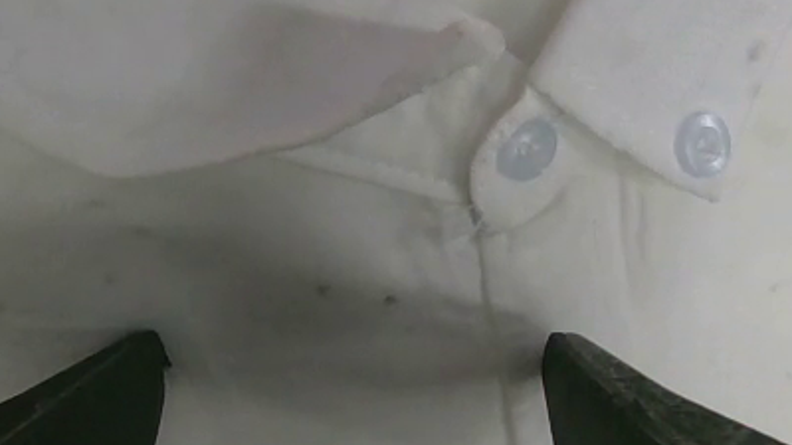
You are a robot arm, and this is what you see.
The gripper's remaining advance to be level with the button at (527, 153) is 2 cm.
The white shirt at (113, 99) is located 6 cm from the end effector's fingertips.
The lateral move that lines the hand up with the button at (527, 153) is 3 cm right.
